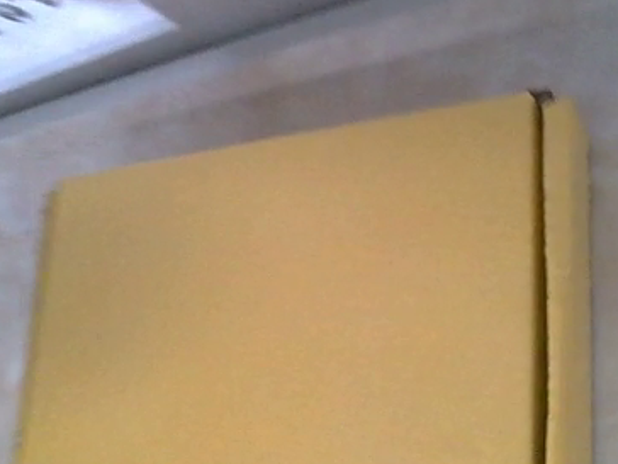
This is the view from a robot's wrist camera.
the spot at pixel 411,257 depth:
16.9 cm
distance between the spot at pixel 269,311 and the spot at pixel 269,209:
3.0 cm
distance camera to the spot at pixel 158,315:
21.7 cm
